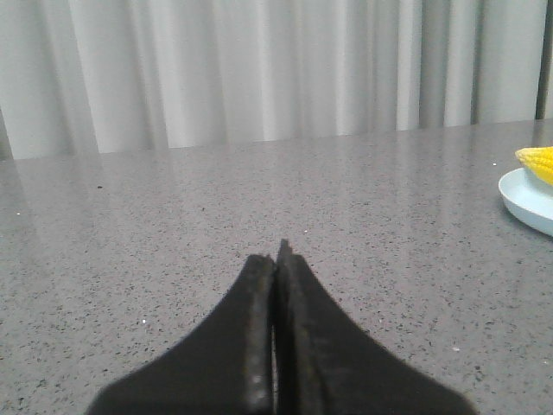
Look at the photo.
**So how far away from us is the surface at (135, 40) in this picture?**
The camera is 719 mm from the surface at (135, 40).

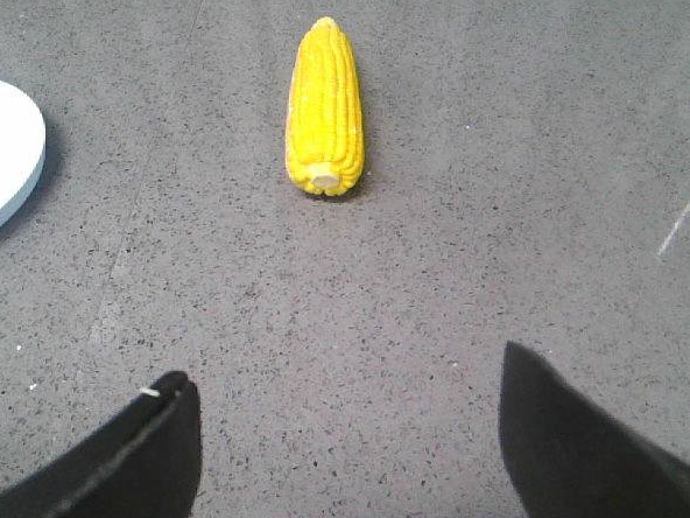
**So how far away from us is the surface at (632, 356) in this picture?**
The camera is 314 mm from the surface at (632, 356).

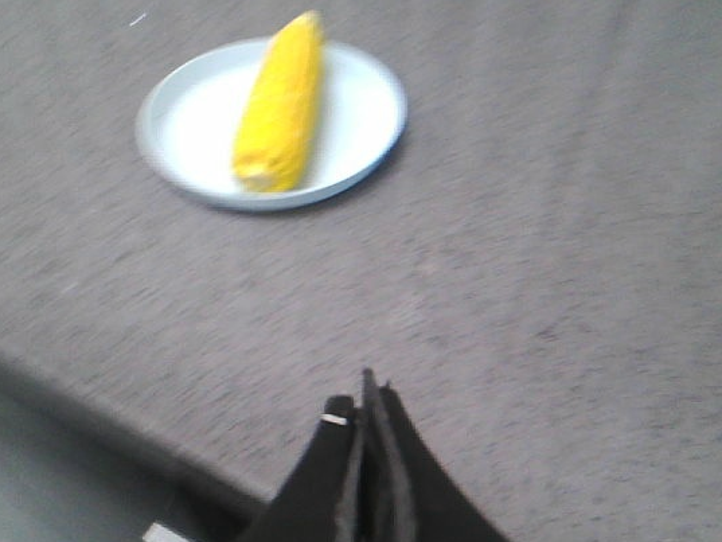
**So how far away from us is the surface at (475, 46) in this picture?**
The camera is 571 mm from the surface at (475, 46).

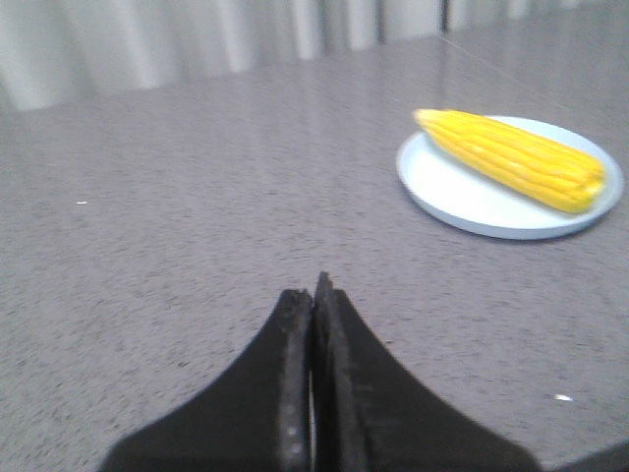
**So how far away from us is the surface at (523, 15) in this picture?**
The camera is 827 mm from the surface at (523, 15).

